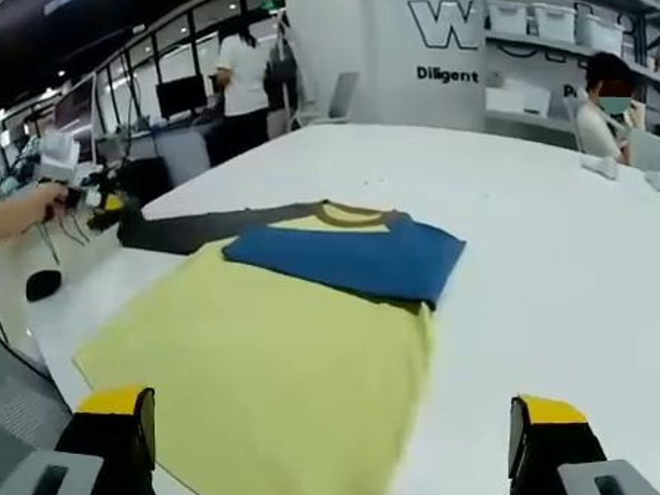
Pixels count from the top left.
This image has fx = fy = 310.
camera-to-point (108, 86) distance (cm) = 422.3
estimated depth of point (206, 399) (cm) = 23.0
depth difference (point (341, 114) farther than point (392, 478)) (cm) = 199.6
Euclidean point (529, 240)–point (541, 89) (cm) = 208.3
